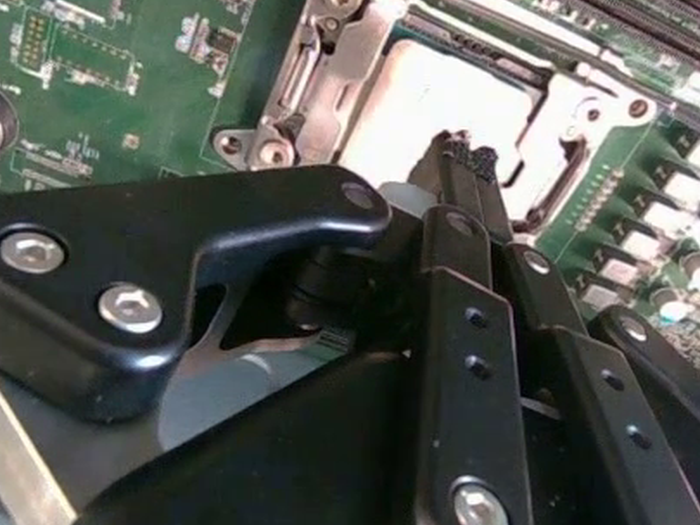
Quick one: depth of the cpu seen at (436, 97)? No need to be exact.
Answer: 7 inches
Quick one: depth of the surface at (318, 11)? No need to be exact.
Answer: 6 inches
Quick one: depth of the surface at (617, 330)? No need to be exact.
Answer: 4 inches
Quick one: depth of the surface at (118, 213)? No need to be exact.
Answer: 3 inches
Quick one: depth of the surface at (645, 259)? No need to be exact.
Answer: 8 inches
Quick one: depth of the surface at (512, 161)? No need to be exact.
Answer: 7 inches
Estimate the camera's range to the surface at (184, 253). No need to be exact.
Answer: 3 inches
